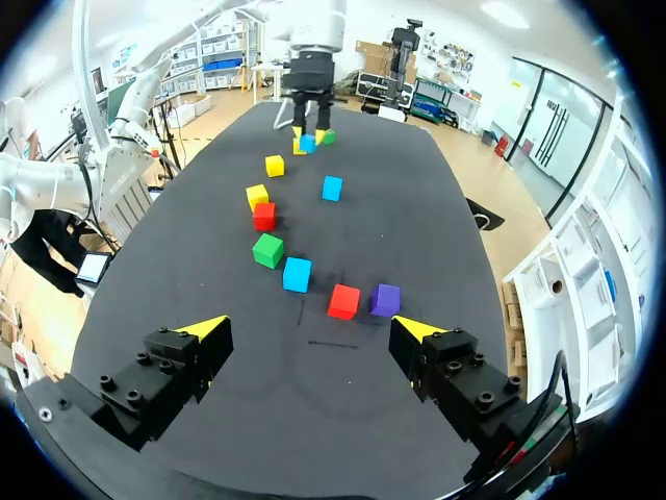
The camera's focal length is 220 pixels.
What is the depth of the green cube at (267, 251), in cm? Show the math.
Actual span: about 3.9 cm
Endpoints: (261, 264), (274, 238)
Span in the image = sqrt((274 - 261)^2 + (264 - 238)^2) = 29 px
Depth = focal length * actual span / span in the image = 220 * 3.9 / 29 = 29.6 cm
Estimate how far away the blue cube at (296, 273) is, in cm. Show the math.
Actual span: about 4.1 cm
Endpoints: (293, 291), (299, 258)
Span in the image = sqrt((299 - 293)^2 + (291 - 258)^2) = 34 px
Depth = focal length * actual span / span in the image = 220 * 4.1 / 34 = 26.5 cm
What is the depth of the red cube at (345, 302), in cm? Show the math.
Actual span: about 3.2 cm
Endpoints: (331, 298), (358, 306)
Span in the image = sqrt((358 - 331)^2 + (306 - 298)^2) = 28 px
Depth = focal length * actual span / span in the image = 220 * 3.2 / 28 = 25.1 cm
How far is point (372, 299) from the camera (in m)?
0.268
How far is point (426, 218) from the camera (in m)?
0.376
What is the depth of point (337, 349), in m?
0.230
